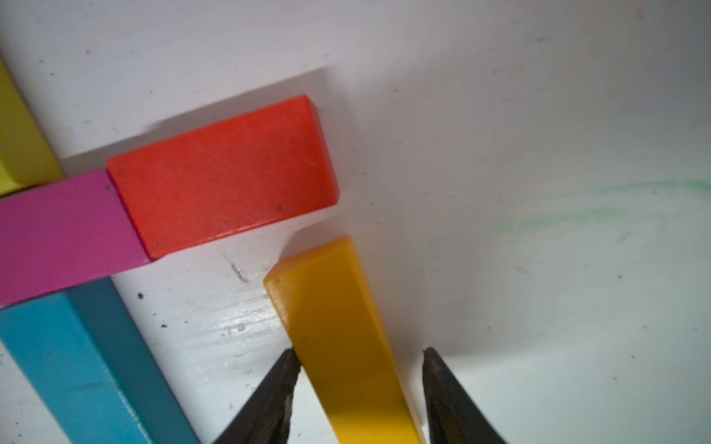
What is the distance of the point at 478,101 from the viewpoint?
0.078 m

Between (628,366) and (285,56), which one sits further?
(628,366)

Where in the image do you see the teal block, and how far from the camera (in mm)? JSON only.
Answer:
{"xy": [58, 365], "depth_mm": 83}

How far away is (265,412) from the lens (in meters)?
0.067

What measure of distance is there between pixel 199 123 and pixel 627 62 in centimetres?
13.4

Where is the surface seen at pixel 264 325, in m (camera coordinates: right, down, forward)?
(-0.034, 0.038, 0.096)

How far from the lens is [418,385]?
0.103 metres

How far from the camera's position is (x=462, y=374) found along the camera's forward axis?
0.334 feet

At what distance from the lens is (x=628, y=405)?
10.6cm

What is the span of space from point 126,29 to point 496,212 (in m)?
0.126

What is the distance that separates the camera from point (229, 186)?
70 millimetres

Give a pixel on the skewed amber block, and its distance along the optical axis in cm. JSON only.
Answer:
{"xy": [342, 345], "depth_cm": 8.1}

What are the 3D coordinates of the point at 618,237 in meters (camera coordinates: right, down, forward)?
(0.095, 0.006, 0.089)

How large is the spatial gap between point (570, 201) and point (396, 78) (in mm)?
72

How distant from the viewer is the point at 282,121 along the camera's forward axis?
66mm

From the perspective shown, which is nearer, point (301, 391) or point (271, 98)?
point (271, 98)

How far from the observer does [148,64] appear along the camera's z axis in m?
0.074

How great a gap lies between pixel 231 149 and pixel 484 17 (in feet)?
0.266

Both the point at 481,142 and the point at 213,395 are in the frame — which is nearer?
the point at 481,142
